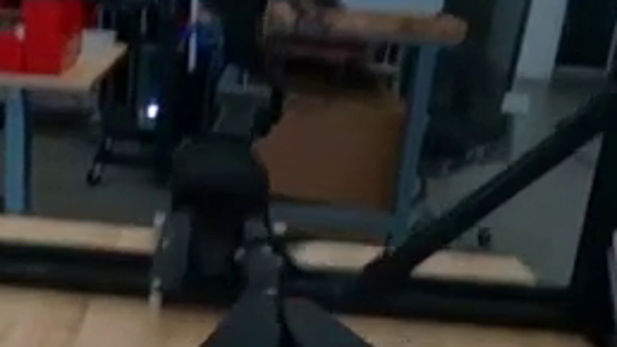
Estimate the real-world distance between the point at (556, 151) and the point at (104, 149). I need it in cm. 314.4
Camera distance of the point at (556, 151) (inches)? 28.6
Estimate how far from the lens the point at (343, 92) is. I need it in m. 2.403
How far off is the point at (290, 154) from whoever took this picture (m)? 2.340
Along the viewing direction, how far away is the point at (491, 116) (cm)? 300.6
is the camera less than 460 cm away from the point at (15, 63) Yes.
